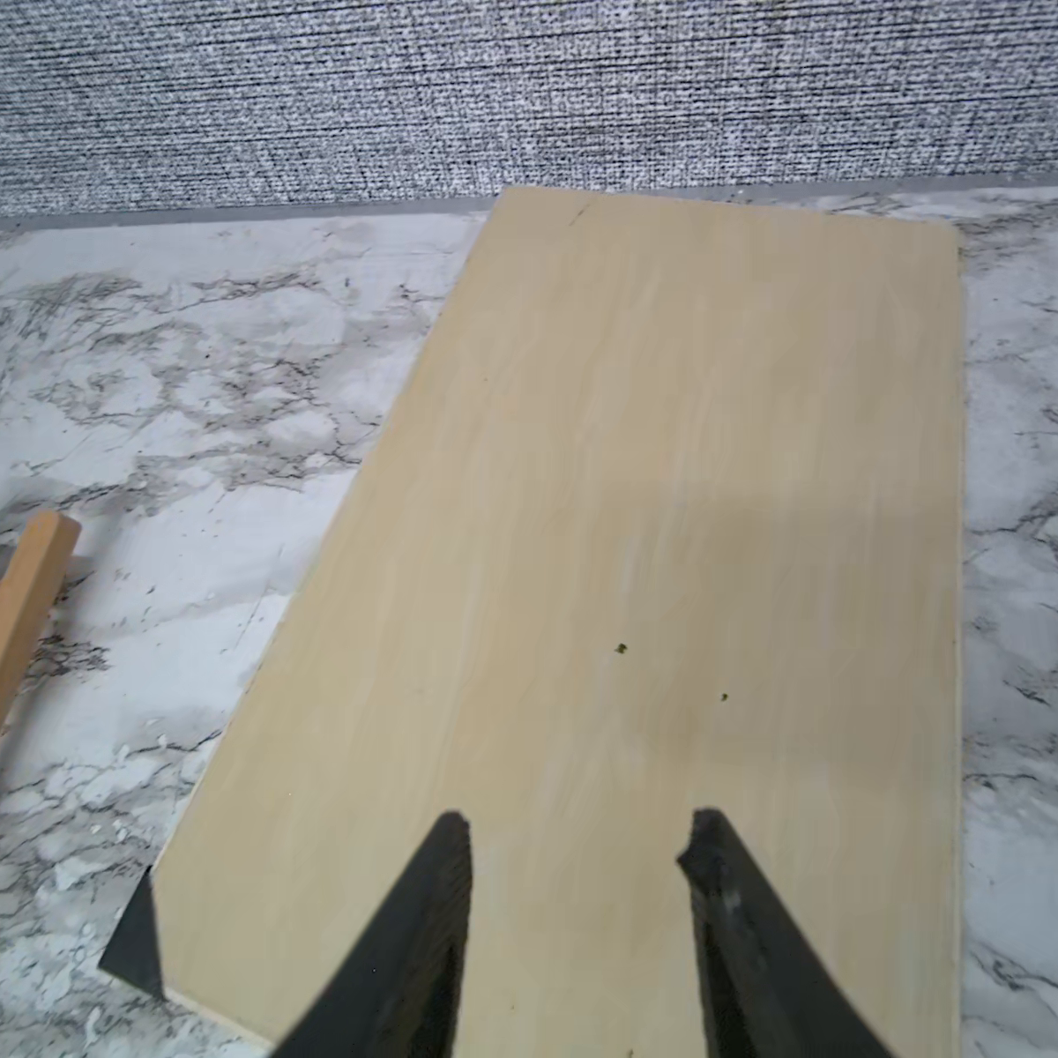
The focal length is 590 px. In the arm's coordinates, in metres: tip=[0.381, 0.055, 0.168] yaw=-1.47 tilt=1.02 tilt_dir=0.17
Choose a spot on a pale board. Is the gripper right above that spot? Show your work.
Pale board: pixel (627, 503)
Going straight down, the gripper lands at: (628, 885)
Error right in the picture ≈ 0.005 m
Error up in the picture ≈ 0.157 m
Picture right, in the arm's axes = (cos(yaw), sin(yaw)) = (cos(-1.47), sin(-1.47)) = (0.101, -0.995)
Picture up, in the arm's axes = (-sin(yaw), cos(yaw)) = (0.995, 0.101)
Move = error right · picture right + error up · picture up = 0.005 · (0.101, -0.995) + 0.157 · (0.995, 0.101) = (0.157, 0.011) m
New position = tip + move = (0.381, 0.055) + (0.157, 0.011) = (0.538, 0.066) m
Distance to move = √(0.157² + 0.011²) = 0.157 m
Lined up (within 0.02 m)? 0.157 ≥ 0.02, so no
